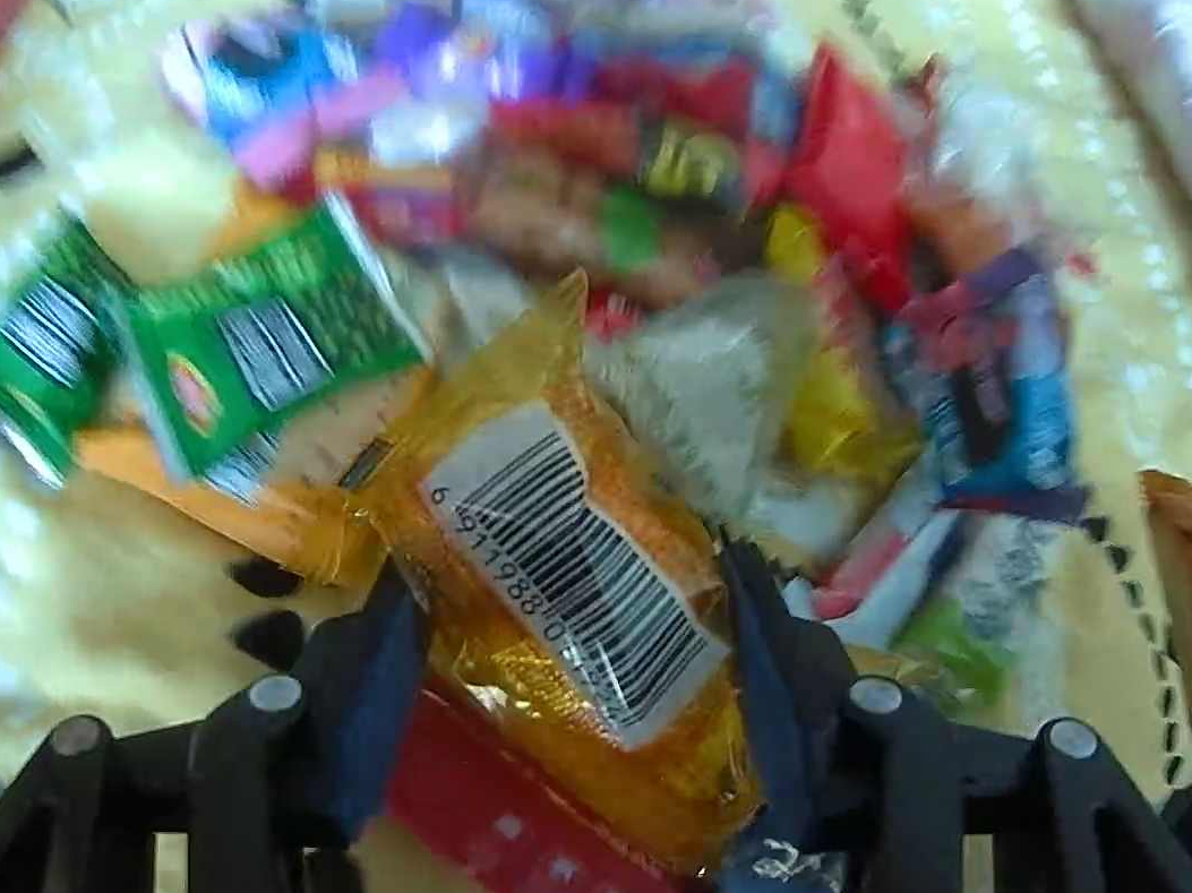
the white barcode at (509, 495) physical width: 0.9 inches
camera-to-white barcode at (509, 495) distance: 4.3 inches
